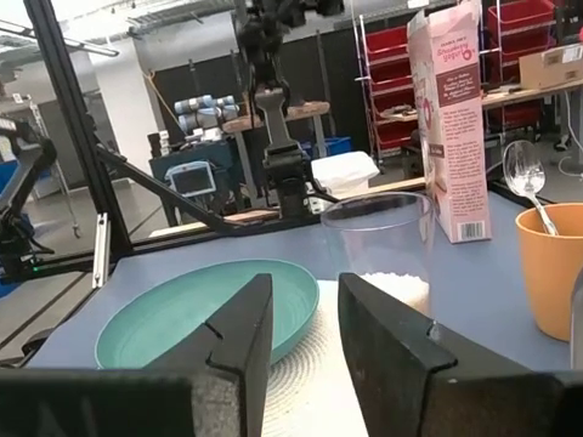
What depth does the camera see point 23,307 at? Answer in a sentence. -> Point 23,307 has a depth from the camera of 9.4 feet.
How do point 355,27 and point 248,228 compare, which is closer to the camera? Answer in a sentence. -> Comparing point 355,27 with point 248,228, the nearer to the camera is point 248,228.
what is distance of the spoon to the camera
Answer in a sentence. -> The spoon has a depth from the camera of 1.2 feet.
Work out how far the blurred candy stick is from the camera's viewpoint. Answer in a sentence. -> I can't tell, because I don't see any blurred candy stick.
